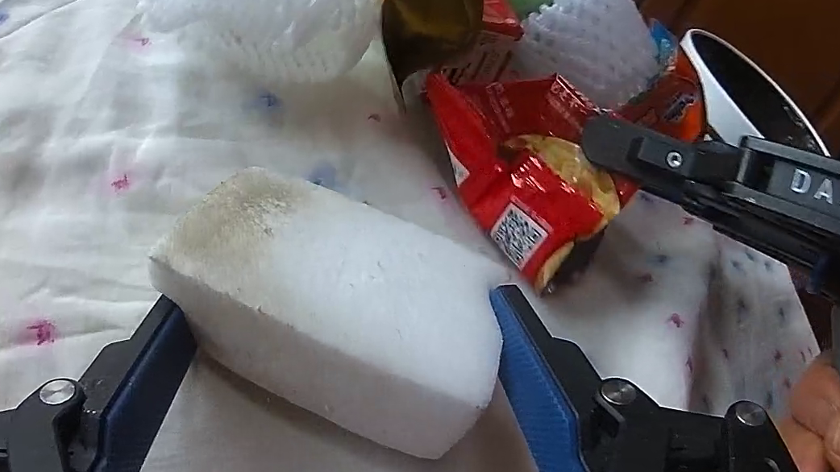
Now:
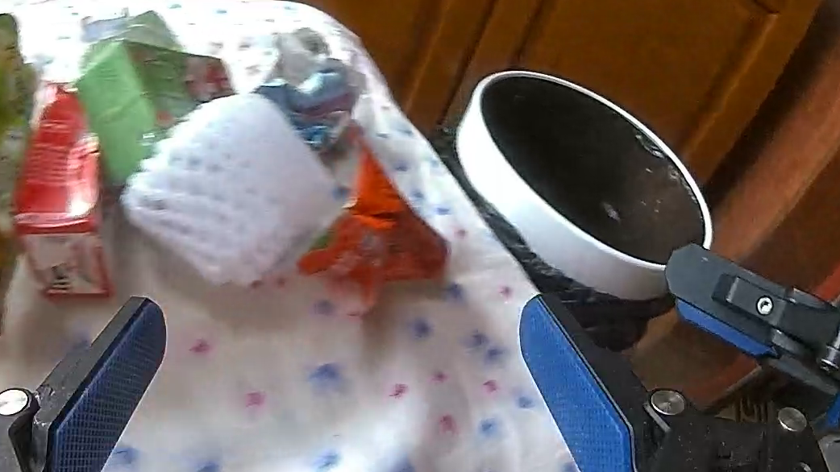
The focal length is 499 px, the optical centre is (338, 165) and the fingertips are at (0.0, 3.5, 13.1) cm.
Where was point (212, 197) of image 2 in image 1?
[591, 42]
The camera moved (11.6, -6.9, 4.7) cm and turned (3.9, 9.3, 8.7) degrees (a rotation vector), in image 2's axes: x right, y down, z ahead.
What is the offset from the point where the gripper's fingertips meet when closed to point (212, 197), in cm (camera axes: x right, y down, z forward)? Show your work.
Same point in image 1: (591, 42)
Lens distortion: too large to triangulate
Estimated depth ≈ 16.0 cm
Right of the camera = (x − centre x) × depth / focal length = (212 − 338) × 16.0 / 499 = -4.0 cm
Down from the camera = (y − centre y) × depth / focal length = (197 − 165) × 16.0 / 499 = 1.0 cm
From the fingertips = (right, down, depth) − fingertips = (-4.0, 1.0, 16.0) − (0.0, 3.5, 13.1) = (-4.0, -2.5, 2.9) cm
Is that point where the fingertips would close? no
